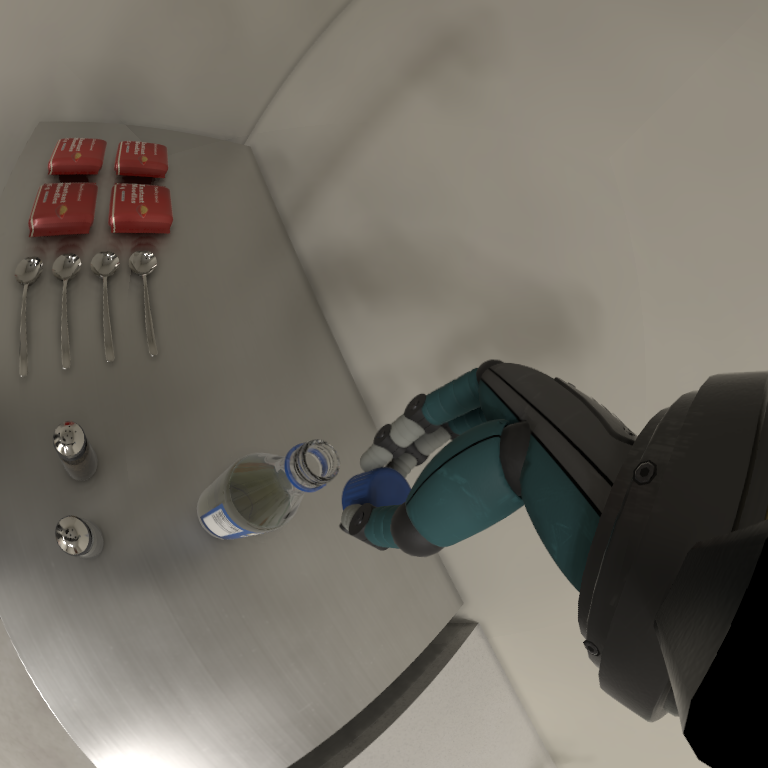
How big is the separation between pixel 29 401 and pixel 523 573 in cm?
68.8

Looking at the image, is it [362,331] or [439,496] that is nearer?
[439,496]

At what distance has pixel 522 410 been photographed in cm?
7.9

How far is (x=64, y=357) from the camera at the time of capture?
263 mm

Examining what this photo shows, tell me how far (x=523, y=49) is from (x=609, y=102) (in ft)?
0.521

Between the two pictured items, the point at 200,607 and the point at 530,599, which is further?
the point at 530,599

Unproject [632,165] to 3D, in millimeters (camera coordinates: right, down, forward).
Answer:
(285, -250, 247)

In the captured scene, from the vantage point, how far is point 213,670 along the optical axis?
22.7 cm

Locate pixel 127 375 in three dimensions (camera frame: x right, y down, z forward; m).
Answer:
(-0.309, -0.010, 0.319)

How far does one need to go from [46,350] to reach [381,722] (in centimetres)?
65.5

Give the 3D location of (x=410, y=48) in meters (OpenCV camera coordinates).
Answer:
(0.047, -0.598, 0.377)

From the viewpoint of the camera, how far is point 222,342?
43.4 centimetres

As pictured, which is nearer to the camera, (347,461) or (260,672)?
(260,672)

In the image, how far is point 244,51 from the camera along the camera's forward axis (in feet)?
1.508

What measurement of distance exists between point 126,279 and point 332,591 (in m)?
0.513

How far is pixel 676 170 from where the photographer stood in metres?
0.213

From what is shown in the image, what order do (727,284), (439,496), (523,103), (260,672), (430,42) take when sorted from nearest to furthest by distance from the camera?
(439,496)
(727,284)
(260,672)
(523,103)
(430,42)

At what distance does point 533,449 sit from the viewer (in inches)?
2.63

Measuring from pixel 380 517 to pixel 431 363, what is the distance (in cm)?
38.4

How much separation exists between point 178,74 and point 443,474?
3.175 feet

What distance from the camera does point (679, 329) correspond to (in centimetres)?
25.7

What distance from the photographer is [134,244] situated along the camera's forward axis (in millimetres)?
385

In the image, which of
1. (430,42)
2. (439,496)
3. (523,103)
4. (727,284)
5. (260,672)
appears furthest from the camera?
(430,42)
